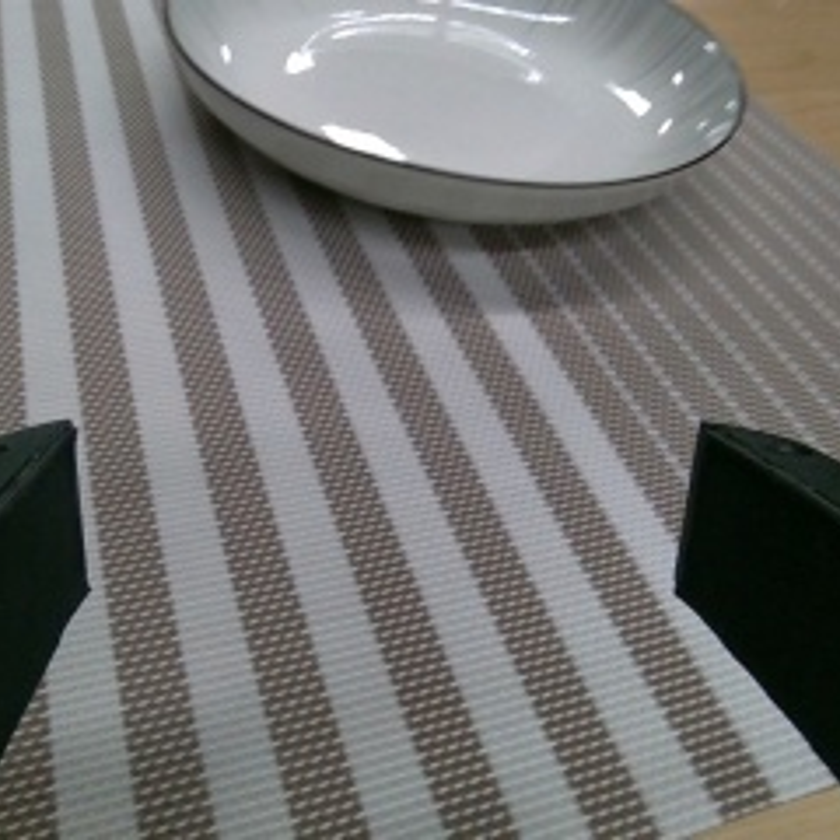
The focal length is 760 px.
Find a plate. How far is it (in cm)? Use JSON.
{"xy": [456, 92], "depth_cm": 26.7}
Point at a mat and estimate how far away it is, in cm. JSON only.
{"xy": [362, 526], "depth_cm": 15.1}
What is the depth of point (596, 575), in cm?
14.9
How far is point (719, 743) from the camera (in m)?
0.13
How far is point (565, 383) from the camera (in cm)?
18.3
